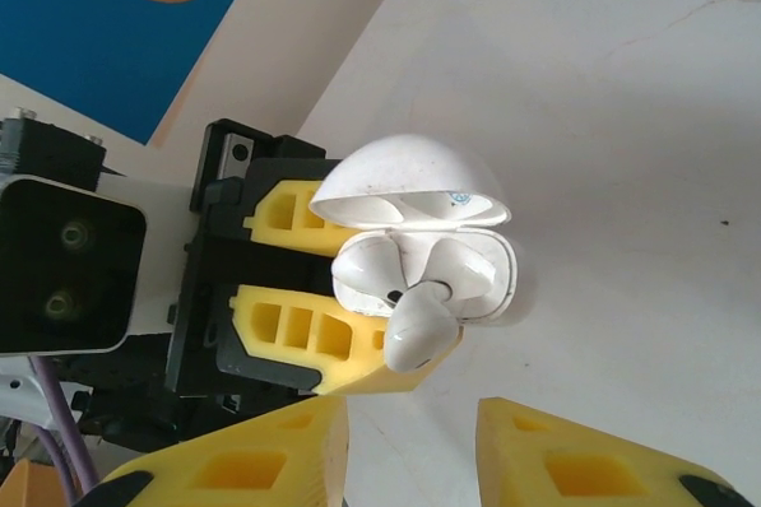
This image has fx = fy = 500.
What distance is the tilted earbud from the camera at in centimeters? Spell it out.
ten centimetres
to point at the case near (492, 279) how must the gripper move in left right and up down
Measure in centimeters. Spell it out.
two centimetres to the right; two centimetres up
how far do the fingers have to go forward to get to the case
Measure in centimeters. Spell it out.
two centimetres
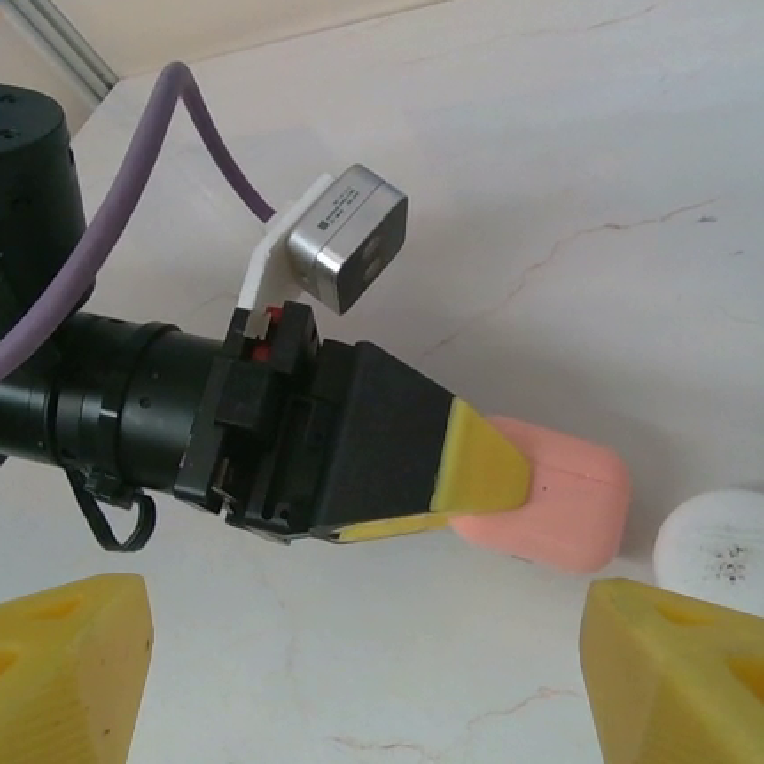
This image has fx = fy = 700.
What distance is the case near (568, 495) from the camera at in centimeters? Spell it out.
twenty-two centimetres
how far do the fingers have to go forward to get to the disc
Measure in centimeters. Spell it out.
nine centimetres
